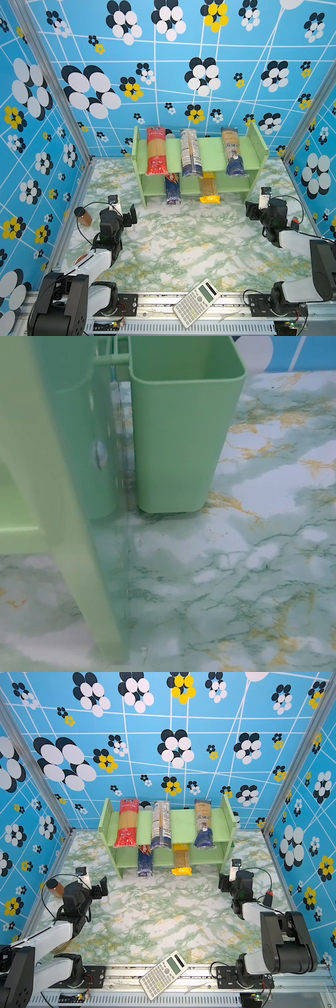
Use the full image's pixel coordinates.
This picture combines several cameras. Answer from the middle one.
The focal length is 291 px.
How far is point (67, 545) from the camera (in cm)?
7.8
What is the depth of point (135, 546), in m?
0.222
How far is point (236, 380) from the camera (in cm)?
14.7
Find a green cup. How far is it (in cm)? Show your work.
Position in the image: (178, 416)
Edge pixels: (132, 413), (235, 408)
Size in pixels = sqrt((235 - 132)**2 + (413 - 408)**2) = 103 px
Physical size ~ 5.6 cm
Distance = focal length * physical size / size in pixels = 291 * 5.6 / 103 = 15.8 cm
